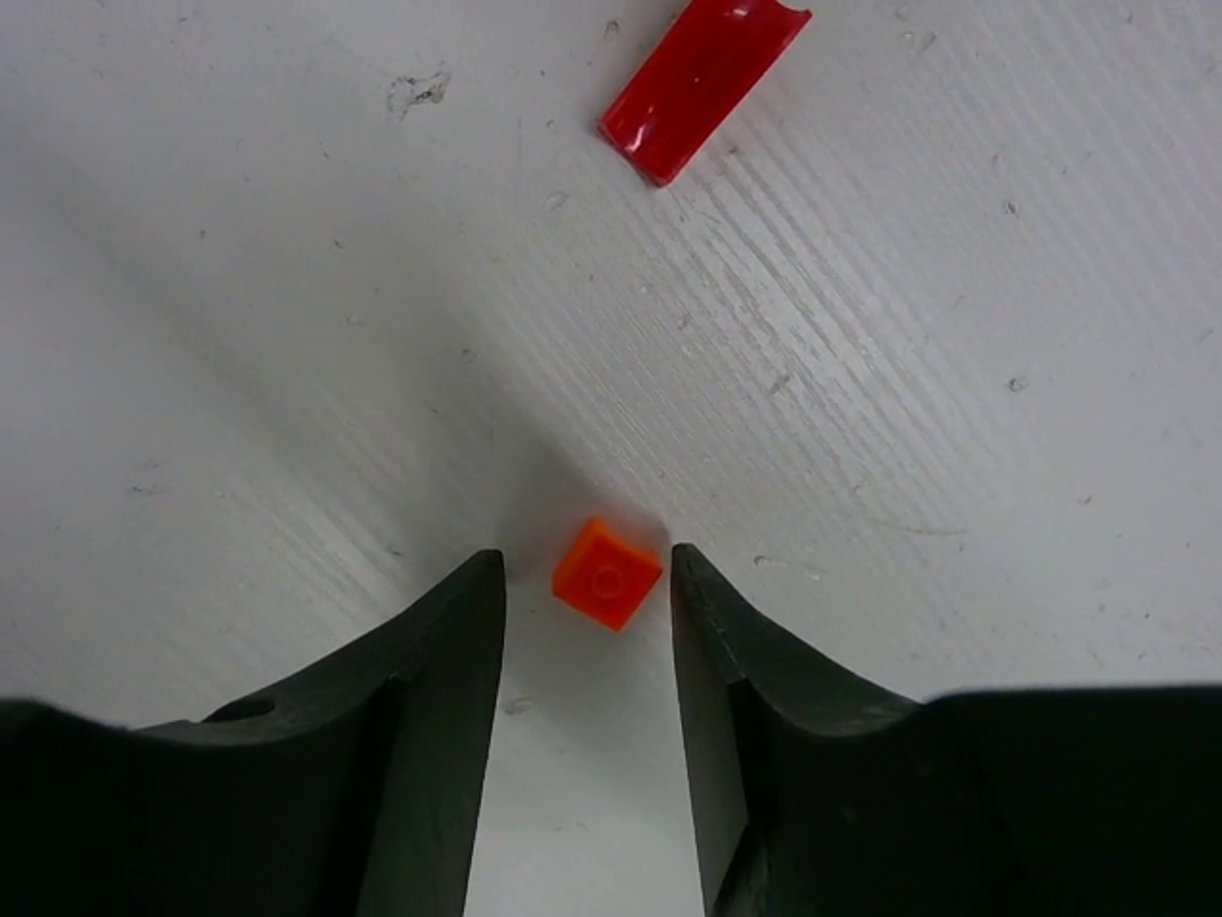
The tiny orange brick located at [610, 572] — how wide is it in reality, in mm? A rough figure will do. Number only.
18
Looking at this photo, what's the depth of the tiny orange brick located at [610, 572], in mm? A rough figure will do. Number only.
147
